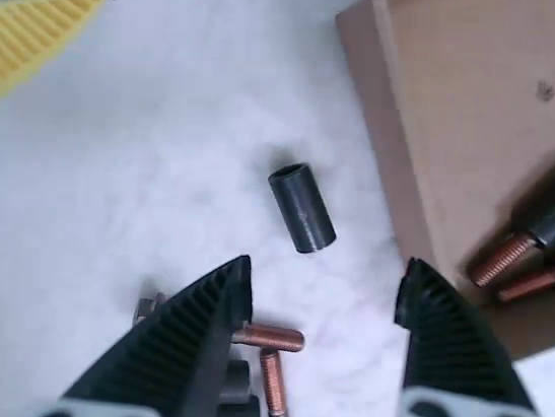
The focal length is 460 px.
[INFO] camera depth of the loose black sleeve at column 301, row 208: 178 mm.
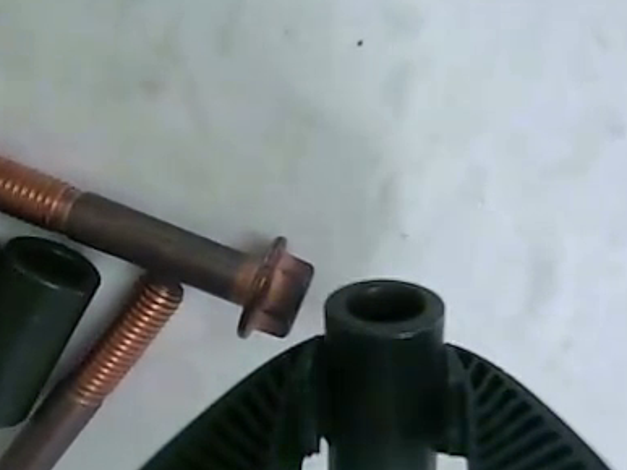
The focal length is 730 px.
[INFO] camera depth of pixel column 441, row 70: 137 mm.
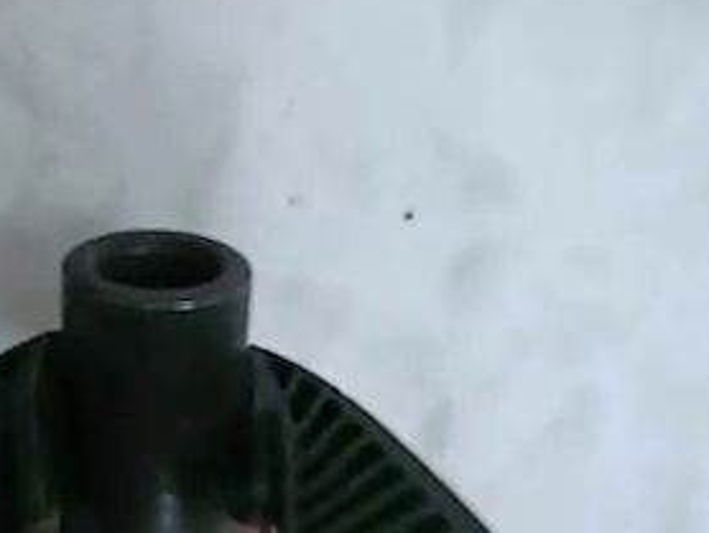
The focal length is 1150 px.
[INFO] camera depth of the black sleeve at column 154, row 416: 113 mm.
